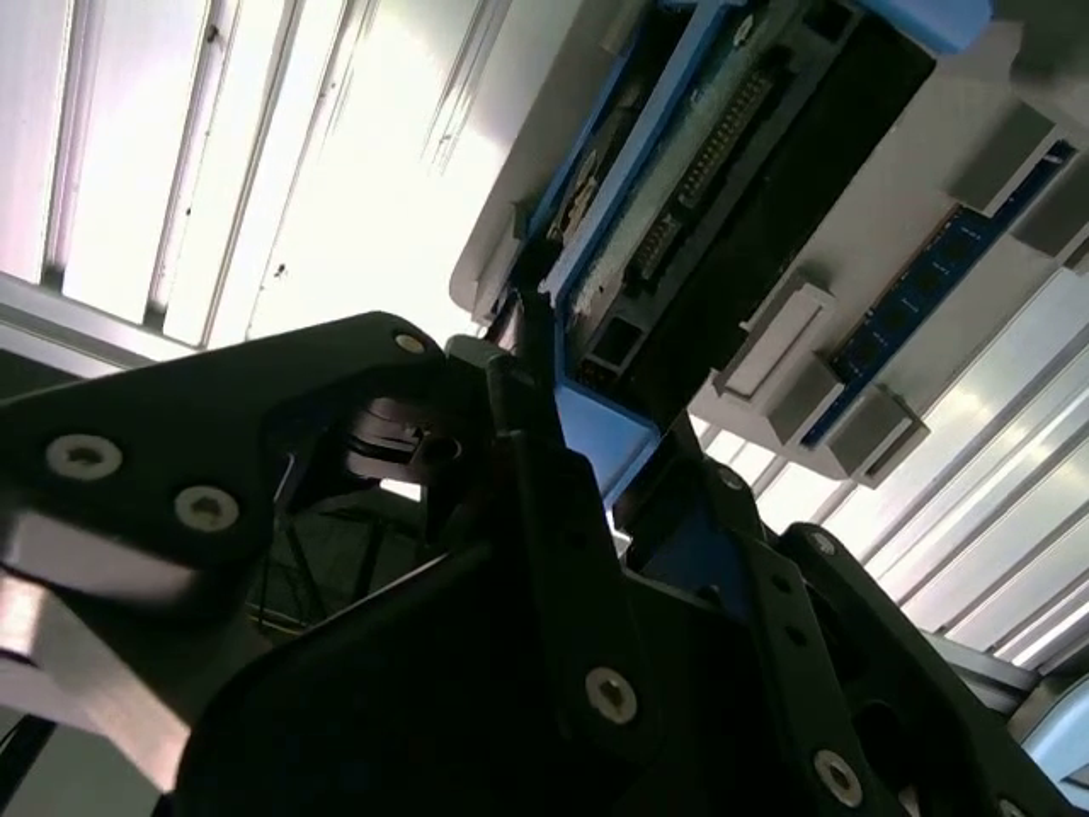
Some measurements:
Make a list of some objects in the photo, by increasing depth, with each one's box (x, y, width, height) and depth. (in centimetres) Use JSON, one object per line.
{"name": "light blue plastic part", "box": [541, 0, 194, 507], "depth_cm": 12.1}
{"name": "blue RAM module", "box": [801, 141, 274, 307], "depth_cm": 24.0}

